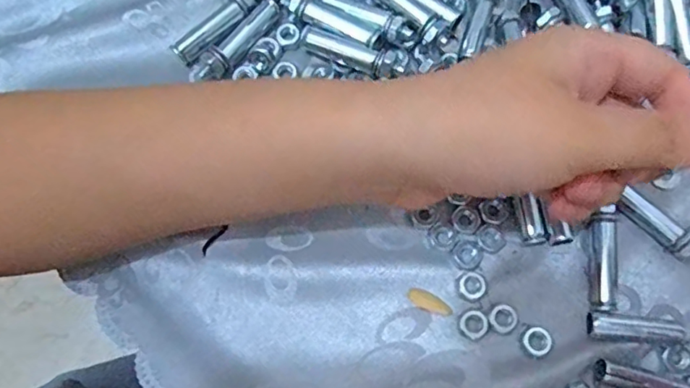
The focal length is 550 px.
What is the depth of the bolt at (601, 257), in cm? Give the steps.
Edges: (603, 207), (602, 310)
True size ≈ 4.8 cm
Apparent size = √((603 - 602)² + (310 - 207)²) = 103 px
Depth = focal length · true size / apparent size = 550 · 4.8 / 103 = 25.6 cm
